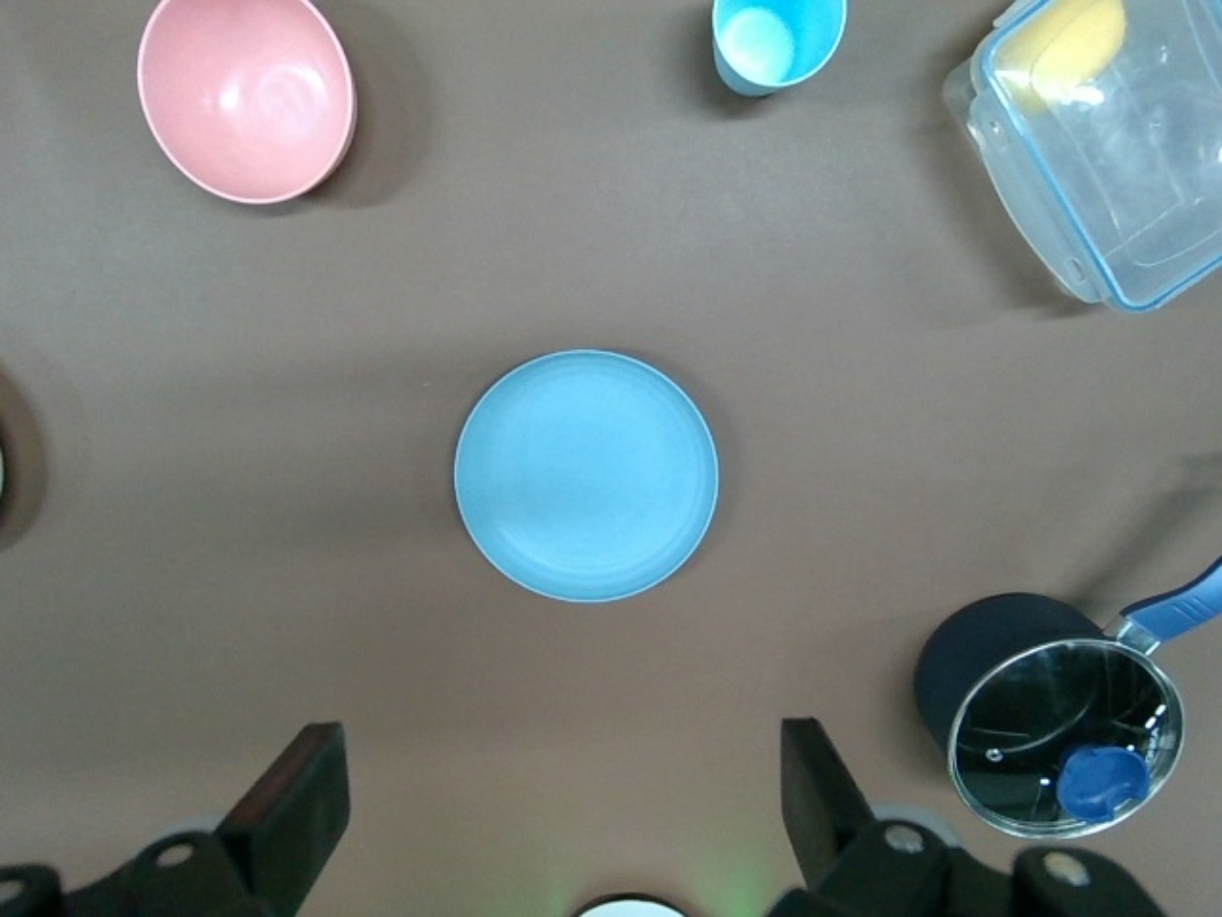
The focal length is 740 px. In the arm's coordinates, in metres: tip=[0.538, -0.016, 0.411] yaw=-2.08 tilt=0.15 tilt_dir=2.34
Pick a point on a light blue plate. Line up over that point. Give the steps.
Light blue plate: pixel (587, 457)
Going straight down, the gripper lands at: (619, 398)
Gap right in the image ≈ -0.026 m
Gap up in the image ≈ -0.046 m
Image right, in the arm's axes = (cos(yaw), sin(yaw)) = (cos(-2.08), sin(-2.08)) = (-0.487, -0.873)
Image up, in the arm's axes = (-sin(yaw), cos(yaw)) = (0.873, -0.487)
Move = gap right · image right + gap up · image up = -0.026 · (-0.487, -0.873) + (-0.046) · (0.873, -0.487) = (-0.027, 0.045) m
Target = tip + move = (0.538, -0.016) + (-0.027, 0.045) = (0.511, 0.029) m
Distance to move = √((-0.027)² + 0.045²) = 0.052 m
Lined up before the move (within 0.02 m)? 0.052 ≥ 0.02, so no
